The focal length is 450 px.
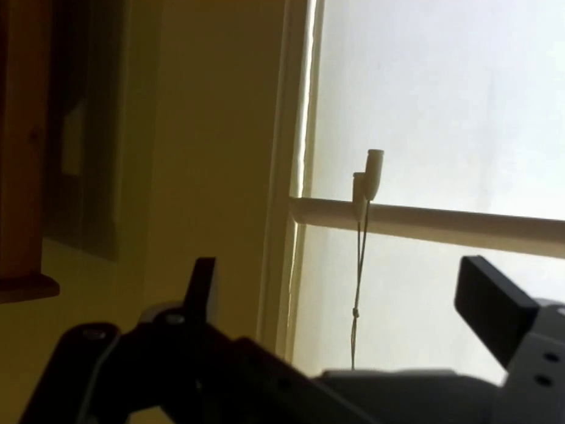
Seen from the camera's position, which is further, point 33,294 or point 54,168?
point 54,168

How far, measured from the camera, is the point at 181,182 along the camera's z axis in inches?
15.60

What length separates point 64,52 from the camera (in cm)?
53.5

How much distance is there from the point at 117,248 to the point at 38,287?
0.294 feet

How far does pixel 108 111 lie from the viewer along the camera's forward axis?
47.7 cm

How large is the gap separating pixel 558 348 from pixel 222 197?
290 millimetres

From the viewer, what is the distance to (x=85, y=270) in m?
0.511

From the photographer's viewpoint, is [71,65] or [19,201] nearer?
[19,201]

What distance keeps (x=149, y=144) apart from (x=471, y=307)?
350 mm

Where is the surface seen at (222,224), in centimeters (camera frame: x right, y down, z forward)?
(-4.9, 1.1, 36.4)

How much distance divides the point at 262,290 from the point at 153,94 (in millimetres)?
221

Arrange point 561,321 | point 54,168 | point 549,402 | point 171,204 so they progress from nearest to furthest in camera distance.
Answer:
point 549,402 < point 561,321 < point 171,204 < point 54,168

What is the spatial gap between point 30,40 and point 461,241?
392mm

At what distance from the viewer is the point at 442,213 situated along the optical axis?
26.6cm

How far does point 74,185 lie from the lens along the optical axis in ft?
1.721

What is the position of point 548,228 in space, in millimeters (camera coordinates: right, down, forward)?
(134, 8, 236)

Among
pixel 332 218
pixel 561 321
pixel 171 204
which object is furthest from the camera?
pixel 171 204

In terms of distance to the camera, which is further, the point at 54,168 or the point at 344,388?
the point at 54,168

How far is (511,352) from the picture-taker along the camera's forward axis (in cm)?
13.1

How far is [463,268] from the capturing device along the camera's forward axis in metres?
0.159

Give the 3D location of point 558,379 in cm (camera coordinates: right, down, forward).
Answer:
(5.2, 3.2, 8.8)

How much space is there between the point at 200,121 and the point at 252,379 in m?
0.321

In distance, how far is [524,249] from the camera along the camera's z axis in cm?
24.2
